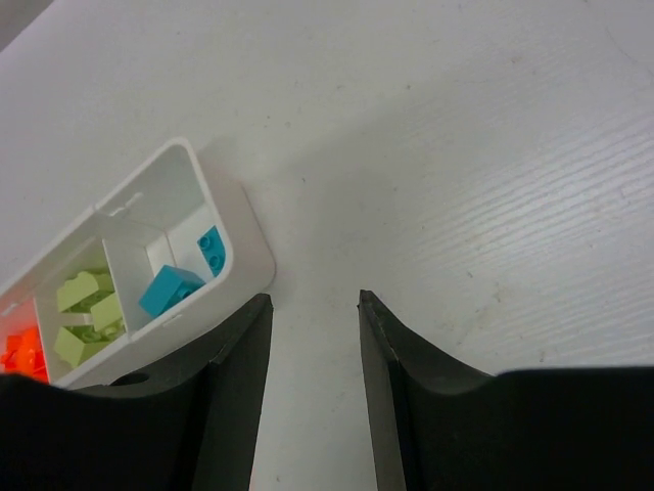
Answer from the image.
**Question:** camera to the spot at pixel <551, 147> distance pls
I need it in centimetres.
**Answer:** Somewhere near 20.8 centimetres.

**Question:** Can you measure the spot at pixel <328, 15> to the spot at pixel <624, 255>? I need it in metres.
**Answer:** Looks like 0.236 metres.

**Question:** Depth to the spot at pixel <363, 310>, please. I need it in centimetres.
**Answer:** Roughly 12.4 centimetres from the viewpoint.

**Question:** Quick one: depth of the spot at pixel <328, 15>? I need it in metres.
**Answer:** Maybe 0.281 metres.

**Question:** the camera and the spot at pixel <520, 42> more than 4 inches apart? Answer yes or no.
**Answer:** Yes.

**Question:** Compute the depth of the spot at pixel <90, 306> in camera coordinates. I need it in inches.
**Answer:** Approximately 12.3 inches.

